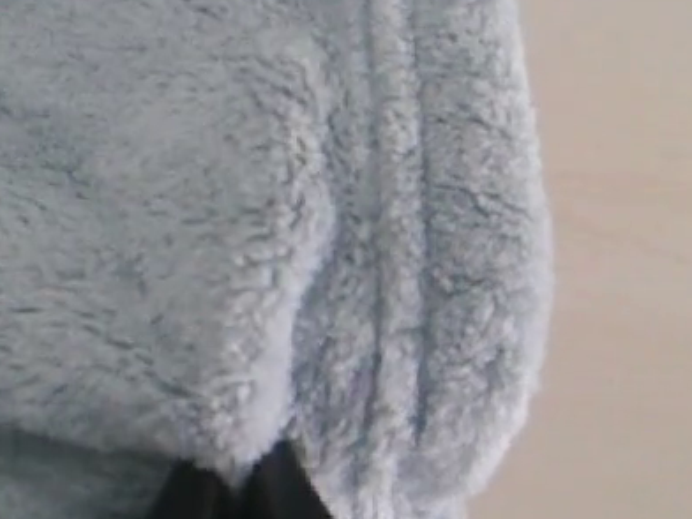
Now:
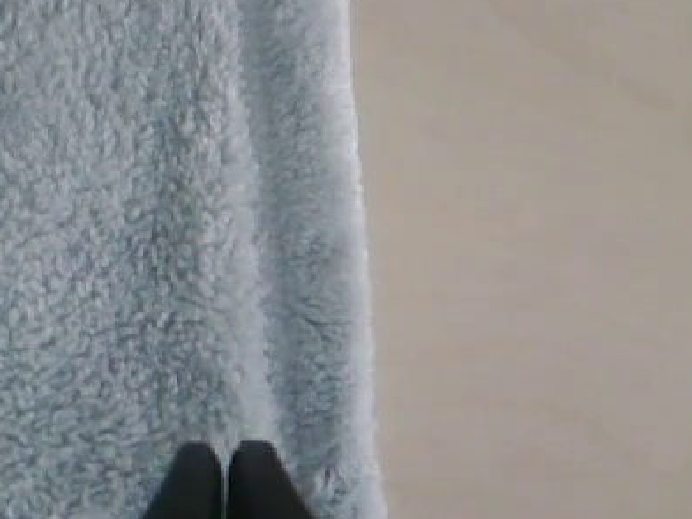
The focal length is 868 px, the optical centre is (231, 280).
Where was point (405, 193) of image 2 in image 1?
out of view
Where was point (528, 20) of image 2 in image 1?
out of view
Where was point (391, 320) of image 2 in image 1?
out of view
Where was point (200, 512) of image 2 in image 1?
on the gripper
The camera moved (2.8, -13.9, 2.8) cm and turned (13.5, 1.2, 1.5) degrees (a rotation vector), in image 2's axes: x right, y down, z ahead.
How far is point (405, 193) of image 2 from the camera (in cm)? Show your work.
In image 1: out of view, so can't triangulate
Depth by eye ≈ 16.7 cm
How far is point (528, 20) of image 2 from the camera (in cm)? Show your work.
In image 1: out of view, so can't triangulate
Depth by eye ≈ 17.1 cm
